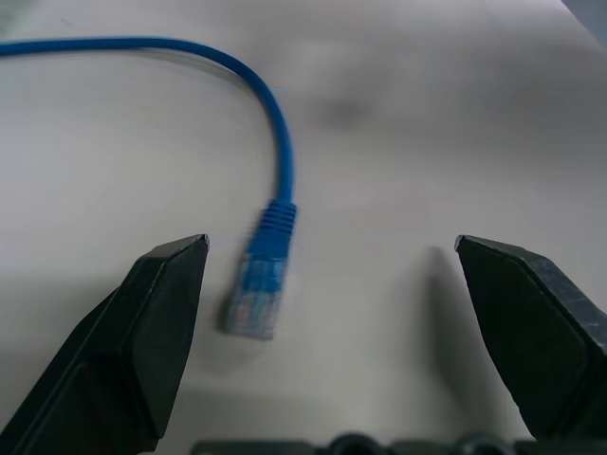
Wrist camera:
Looking through the camera, the plug at x=261, y=295 is about 0.094 m away.
From where the picture was taken, the spot at x=183, y=276 is about 0.080 m away.
The distance from the camera to the spot at x=175, y=63 is 0.149 m.
Seen from the camera, the spot at x=421, y=354 lies at a depth of 0.093 m.
As far as I can tell, the spot at x=266, y=368 is 0.088 m from the camera.
The spot at x=285, y=142 is farther from the camera than the spot at x=580, y=380 by 0.065 m.
